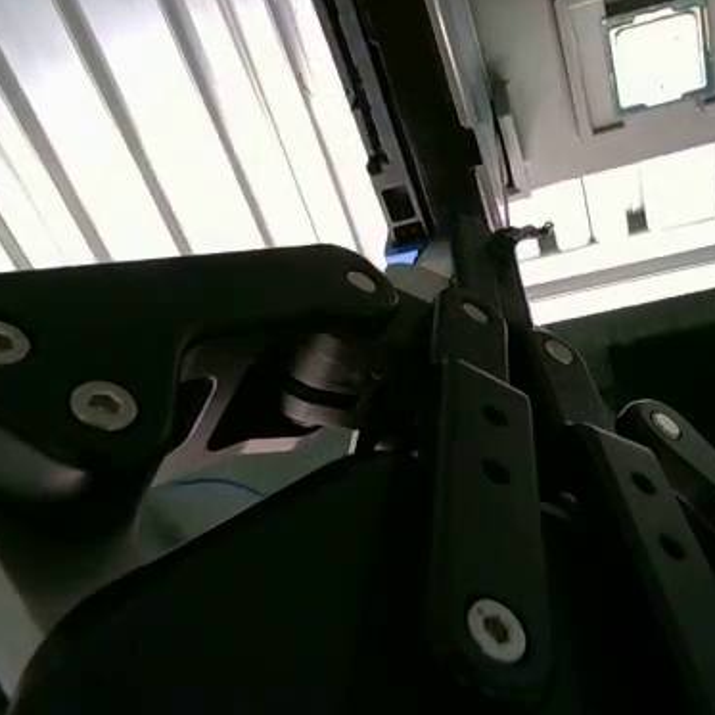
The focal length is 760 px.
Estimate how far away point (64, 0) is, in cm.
29.0
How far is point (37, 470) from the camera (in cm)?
6.9
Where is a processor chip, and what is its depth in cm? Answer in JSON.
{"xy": [658, 48], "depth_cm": 27.2}
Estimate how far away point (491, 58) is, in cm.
28.7
